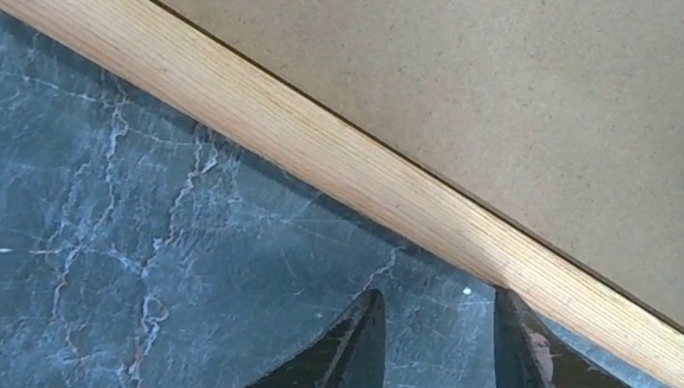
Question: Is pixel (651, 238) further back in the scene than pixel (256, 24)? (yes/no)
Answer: yes

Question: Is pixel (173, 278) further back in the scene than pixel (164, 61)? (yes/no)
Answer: yes

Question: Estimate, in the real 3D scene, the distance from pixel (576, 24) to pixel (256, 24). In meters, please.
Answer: 0.074

